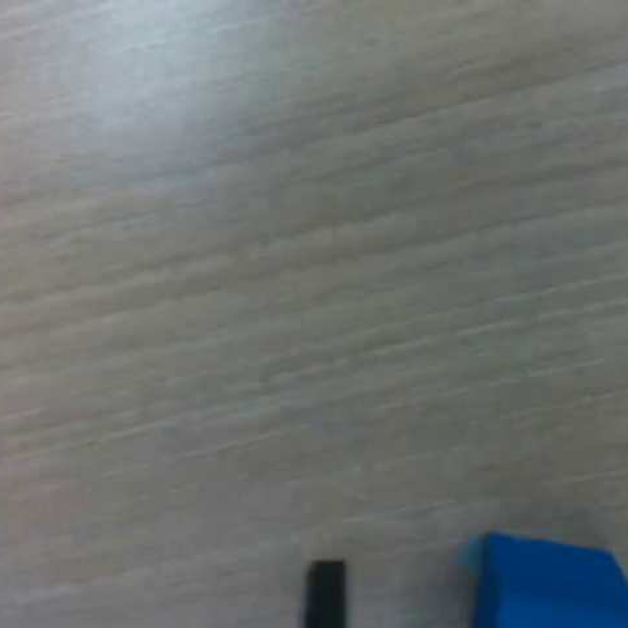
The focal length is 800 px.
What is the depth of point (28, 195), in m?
0.160
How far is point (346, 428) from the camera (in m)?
0.162
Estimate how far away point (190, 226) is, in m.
0.158
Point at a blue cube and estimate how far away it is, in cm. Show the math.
Pixel: (537, 582)
Edge pixels: (480, 580), (626, 580)
Apparent size = 626 - 480 = 146 px
True size ≈ 2.7 cm
Depth = focal length × true size / apparent size = 800 × 2.7 / 146 = 14.8 cm
